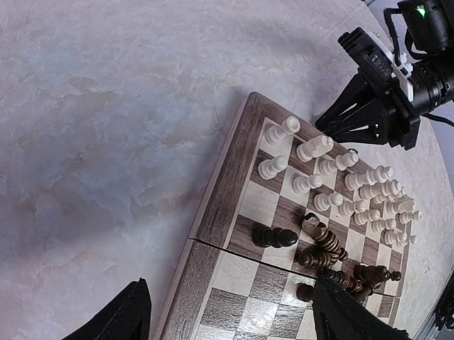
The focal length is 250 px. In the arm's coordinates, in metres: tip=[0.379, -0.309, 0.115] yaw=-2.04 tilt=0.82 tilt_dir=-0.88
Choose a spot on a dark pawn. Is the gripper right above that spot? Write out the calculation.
Dark pawn: at (278, 237)
Spot straight below the gripper: (186, 272)
Offset right in the image ≈ 0.064 m
Offset up in the image ≈ 0.024 m
Image right, in the arm's axes = (cos(yaw), sin(yaw)) = (cos(-2.04), sin(-2.04)) = (-0.452, -0.892)
Image up, in the arm's axes = (-sin(yaw), cos(yaw)) = (0.892, -0.452)
Move = offset right · image right + offset up · image up = 0.064 · (-0.452, -0.892) + 0.024 · (0.892, -0.452) = (-0.008, -0.068) m
Target = tip + move = (0.379, -0.309) + (-0.008, -0.068) = (0.371, -0.377) m
Distance to move = √((-0.008)² + (-0.068)²) = 0.068 m
Lined up (within 0.02 m)? 0.068 ≥ 0.02, so no
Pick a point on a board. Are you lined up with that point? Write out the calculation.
Board: at (240, 202)
Spot straight below the gripper: (186, 272)
Offset right in the image ≈ 0.042 m
Offset up in the image ≈ 0.053 m
Image right, in the arm's axes = (cos(yaw), sin(yaw)) = (cos(-2.04), sin(-2.04)) = (-0.452, -0.892)
Image up, in the arm's axes = (-sin(yaw), cos(yaw)) = (0.892, -0.452)
Move = offset right · image right + offset up · image up = 0.042 · (-0.452, -0.892) + 0.053 · (0.892, -0.452) = (0.028, -0.061) m
Target = tip + move = (0.379, -0.309) + (0.028, -0.061) = (0.407, -0.370) m
Distance to move = √(0.028² + (-0.061)²) = 0.067 m
Lined up (within 0.02 m)? 0.067 ≥ 0.02, so no
